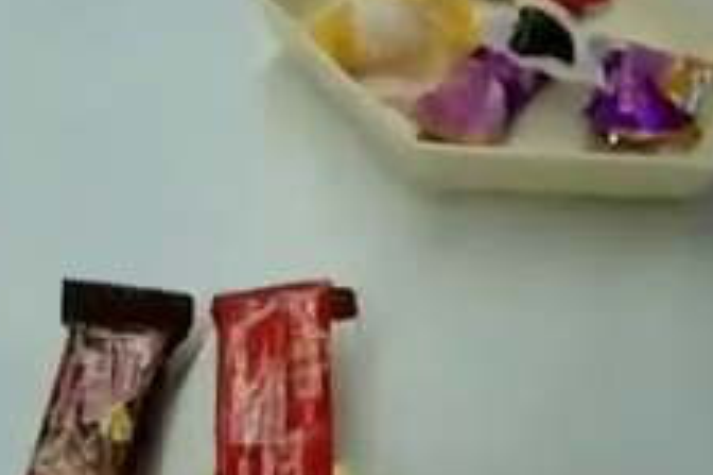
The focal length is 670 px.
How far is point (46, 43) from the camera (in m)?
0.293
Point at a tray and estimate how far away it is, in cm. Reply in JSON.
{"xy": [453, 157], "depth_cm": 19.5}
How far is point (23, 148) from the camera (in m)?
0.244
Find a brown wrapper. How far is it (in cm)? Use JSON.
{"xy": [87, 422], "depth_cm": 15.4}
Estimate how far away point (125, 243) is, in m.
0.212
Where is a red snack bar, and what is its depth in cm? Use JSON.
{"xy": [275, 454], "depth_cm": 14.0}
